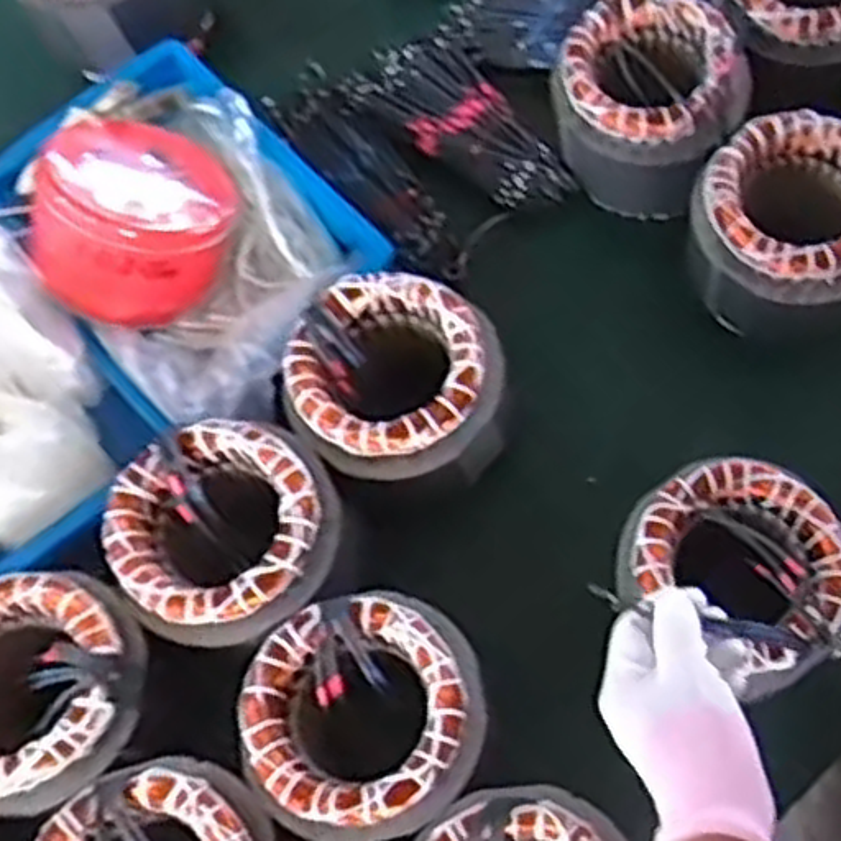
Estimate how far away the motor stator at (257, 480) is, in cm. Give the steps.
Opposite edges: (100, 535), (352, 537)
True size ≈ 16.6 cm
Apparent size = √((352 - 100)² + (537 - 535)²) = 252 px
Focal length ≈ 1070 px
Distance from the camera = focal length · true size / apparent size = 1070 · 16.6 / 252 = 70.5 cm
